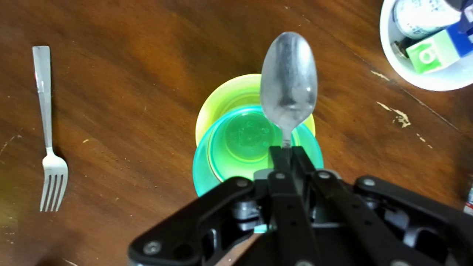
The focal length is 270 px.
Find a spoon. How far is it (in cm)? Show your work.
Location: (289, 79)
Endpoints: (288, 31), (288, 146)
Size in the image = 146 - 31 = 115 px
True size: about 6.9 cm
Distance = focal length * true size / size in the image = 270 * 6.9 / 115 = 16.2 cm
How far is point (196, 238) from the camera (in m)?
0.089
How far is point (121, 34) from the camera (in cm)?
29.9
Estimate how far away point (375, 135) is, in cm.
32.0
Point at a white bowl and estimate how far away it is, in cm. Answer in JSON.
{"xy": [430, 83], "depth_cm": 28.0}
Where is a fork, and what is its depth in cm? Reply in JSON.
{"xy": [46, 118], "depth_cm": 31.0}
